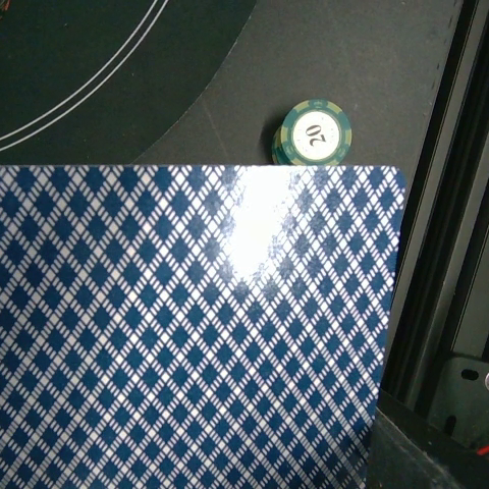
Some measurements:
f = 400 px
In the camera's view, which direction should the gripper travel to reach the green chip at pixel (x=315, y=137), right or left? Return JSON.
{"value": "right"}
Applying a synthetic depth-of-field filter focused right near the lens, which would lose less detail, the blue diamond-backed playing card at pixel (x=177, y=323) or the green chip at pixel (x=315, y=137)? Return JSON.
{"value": "the blue diamond-backed playing card"}
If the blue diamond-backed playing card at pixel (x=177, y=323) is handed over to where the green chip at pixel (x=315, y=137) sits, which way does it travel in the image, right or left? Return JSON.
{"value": "right"}
